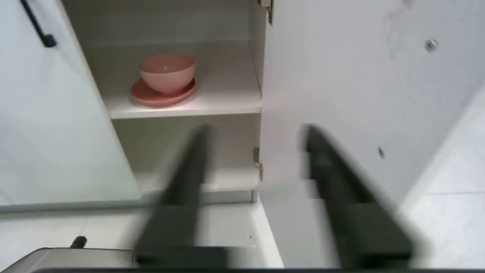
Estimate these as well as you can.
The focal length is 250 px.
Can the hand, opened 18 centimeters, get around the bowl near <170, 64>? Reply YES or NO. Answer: YES
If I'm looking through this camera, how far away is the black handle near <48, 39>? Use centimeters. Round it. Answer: 43 centimeters.
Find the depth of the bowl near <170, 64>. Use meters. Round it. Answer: I'd say 0.67 meters.
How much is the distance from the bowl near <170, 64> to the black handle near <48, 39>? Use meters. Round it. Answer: My estimate is 0.28 meters.
